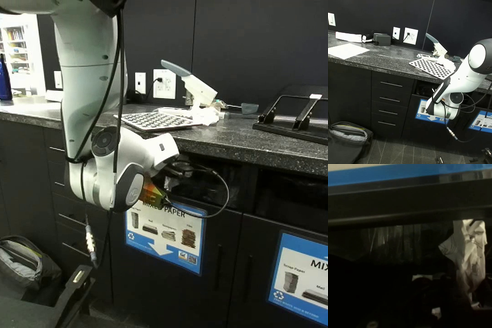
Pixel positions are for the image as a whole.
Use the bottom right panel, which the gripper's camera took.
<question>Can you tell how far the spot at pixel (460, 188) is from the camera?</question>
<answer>The depth is 4.0 inches.</answer>
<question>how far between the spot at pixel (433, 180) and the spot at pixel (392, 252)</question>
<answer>Straight line: 14.9 inches.</answer>
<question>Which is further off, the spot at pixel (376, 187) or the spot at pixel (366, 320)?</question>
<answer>It's the spot at pixel (376, 187).</answer>
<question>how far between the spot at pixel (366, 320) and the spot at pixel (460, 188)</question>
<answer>Around 3.6 inches.</answer>
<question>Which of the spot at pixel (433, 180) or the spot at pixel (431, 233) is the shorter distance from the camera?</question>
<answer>Closer: the spot at pixel (433, 180)</answer>
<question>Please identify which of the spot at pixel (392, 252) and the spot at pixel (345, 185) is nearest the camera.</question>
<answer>the spot at pixel (345, 185)</answer>
